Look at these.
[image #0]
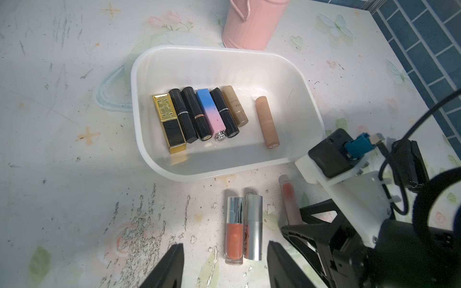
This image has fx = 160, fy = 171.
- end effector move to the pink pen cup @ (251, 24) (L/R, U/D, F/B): 4.4 centimeters to the right / 14.6 centimeters up / 26.2 centimeters forward.
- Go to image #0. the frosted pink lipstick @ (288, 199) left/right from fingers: 9.6 centimeters to the right.
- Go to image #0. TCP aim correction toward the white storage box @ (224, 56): 0.2 centimeters to the left / 10.1 centimeters up.
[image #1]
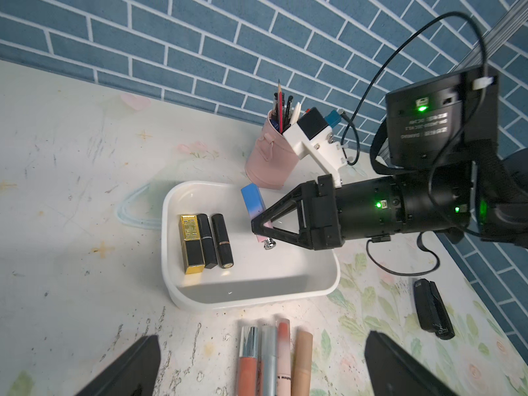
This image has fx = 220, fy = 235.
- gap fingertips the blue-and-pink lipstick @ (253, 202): 16.9 centimeters.
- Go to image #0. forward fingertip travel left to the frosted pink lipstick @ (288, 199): 12.7 centimeters.
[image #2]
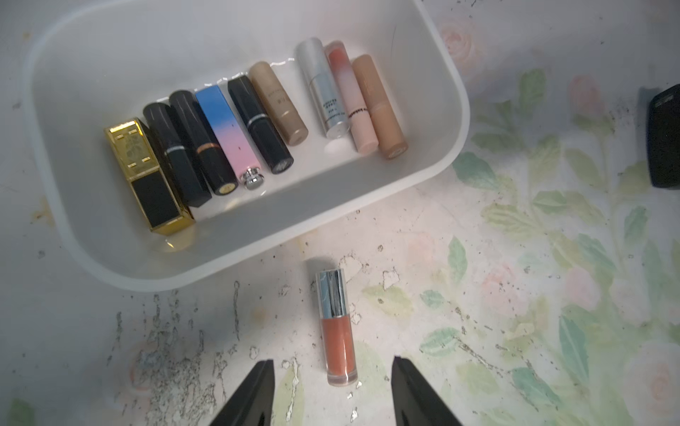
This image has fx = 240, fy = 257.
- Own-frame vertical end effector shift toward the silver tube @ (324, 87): Up.
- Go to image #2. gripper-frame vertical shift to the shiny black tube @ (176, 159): 5.2 centimeters up.
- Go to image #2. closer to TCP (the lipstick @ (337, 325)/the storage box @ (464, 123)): The lipstick.
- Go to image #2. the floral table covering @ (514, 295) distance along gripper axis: 10.1 centimeters.
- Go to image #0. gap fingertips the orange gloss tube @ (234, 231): 11.9 centimeters.
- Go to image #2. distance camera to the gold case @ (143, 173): 16.5 centimeters.
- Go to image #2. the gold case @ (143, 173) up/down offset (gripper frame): 4.5 centimeters up.
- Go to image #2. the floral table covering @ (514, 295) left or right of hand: Right.
